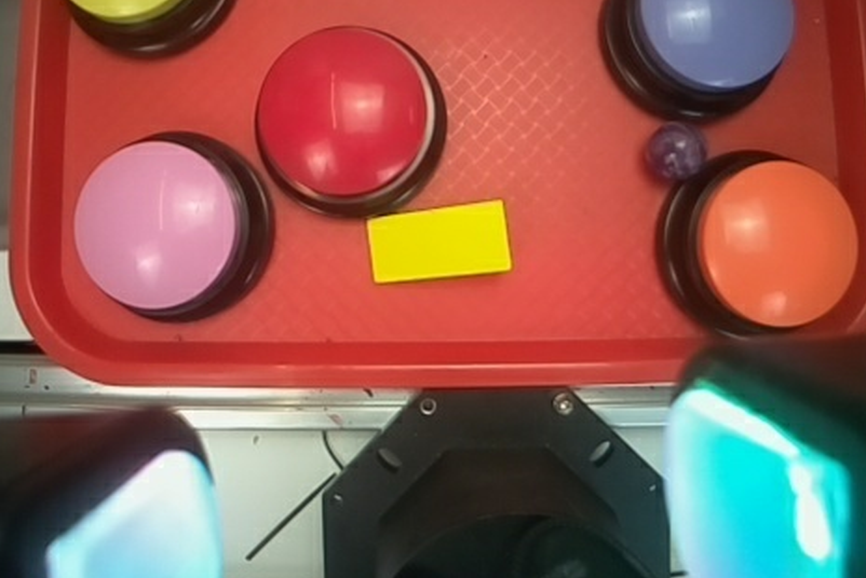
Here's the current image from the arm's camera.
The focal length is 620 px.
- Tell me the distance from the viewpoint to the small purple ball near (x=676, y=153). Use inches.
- 10.6 inches
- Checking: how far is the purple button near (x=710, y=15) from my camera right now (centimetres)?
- 26.3 centimetres
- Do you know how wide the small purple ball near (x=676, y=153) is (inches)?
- 1.1 inches
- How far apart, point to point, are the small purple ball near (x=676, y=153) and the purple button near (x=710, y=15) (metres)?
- 0.062 metres
